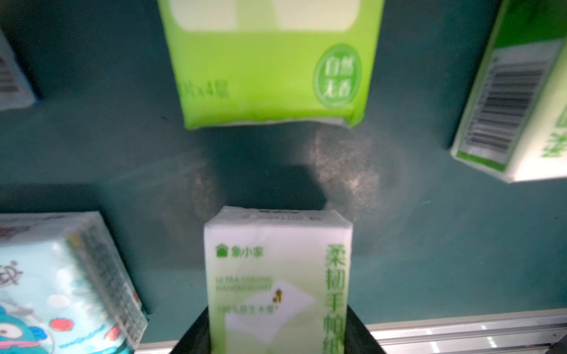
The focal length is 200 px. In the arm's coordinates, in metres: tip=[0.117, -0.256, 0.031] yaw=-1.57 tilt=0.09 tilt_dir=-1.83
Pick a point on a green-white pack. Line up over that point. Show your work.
Green-white pack: at (278, 282)
Where the gripper would land: (276, 265)
Offset right in the image: about -0.002 m
Offset up in the image: about 0.033 m, after correcting for the viewing angle (in raw pixels, the point is below the landing spot)
Image right, in the arm's axes = (cos(yaw), sin(yaw)) = (cos(-1.57), sin(-1.57)) = (0.001, -1.000)
Image up, in the arm's axes = (-sin(yaw), cos(yaw)) = (1.000, 0.001)
Move = offset right * image right + offset up * image up = -0.002 * (0.001, -1.000) + 0.033 * (1.000, 0.001) = (0.033, 0.002) m
New position = tip + move = (0.117, -0.256) + (0.033, 0.002) = (0.150, -0.254) m
Distance to move = sqrt(0.033^2 + 0.002^2) = 0.033 m
Lined up before moving (within 0.02 m)? 0.033 >= 0.02, so no
